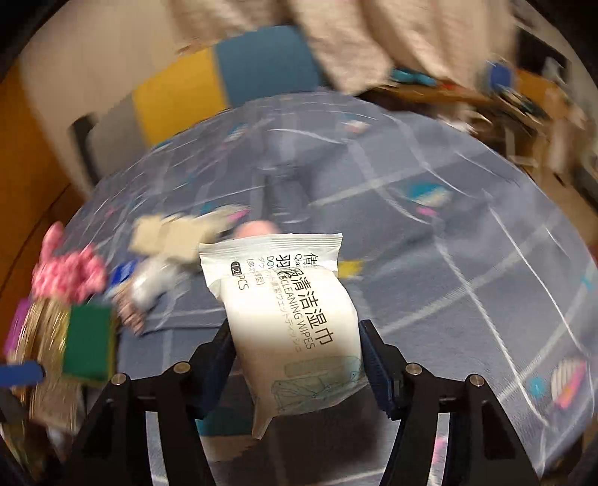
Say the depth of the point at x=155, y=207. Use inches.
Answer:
15.6 inches
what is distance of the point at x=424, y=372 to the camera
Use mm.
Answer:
71 millimeters
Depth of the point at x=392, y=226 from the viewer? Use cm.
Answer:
23.7 centimeters
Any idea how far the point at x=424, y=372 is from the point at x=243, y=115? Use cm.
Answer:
65.5 centimeters
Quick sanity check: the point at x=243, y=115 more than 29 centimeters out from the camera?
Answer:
Yes
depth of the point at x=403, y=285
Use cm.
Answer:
19.3 centimeters
